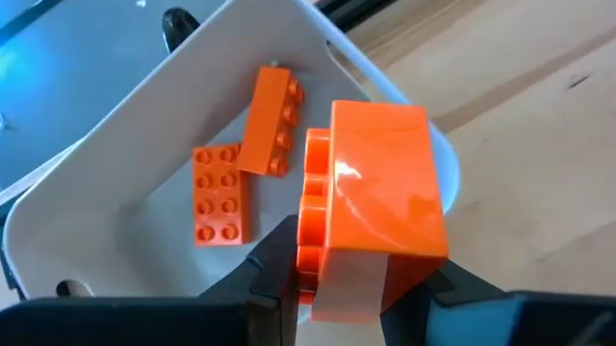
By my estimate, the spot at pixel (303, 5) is 15.8 cm from the camera.
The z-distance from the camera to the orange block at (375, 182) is 6.7 cm.
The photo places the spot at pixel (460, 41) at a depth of 21.8 cm.
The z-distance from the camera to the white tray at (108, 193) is 21.3 cm.
